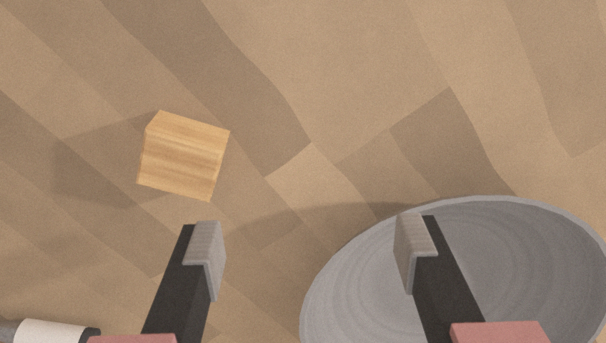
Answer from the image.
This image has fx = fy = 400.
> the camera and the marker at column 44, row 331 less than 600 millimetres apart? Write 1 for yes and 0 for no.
1
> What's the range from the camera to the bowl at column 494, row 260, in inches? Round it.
10
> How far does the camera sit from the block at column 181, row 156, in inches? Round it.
7
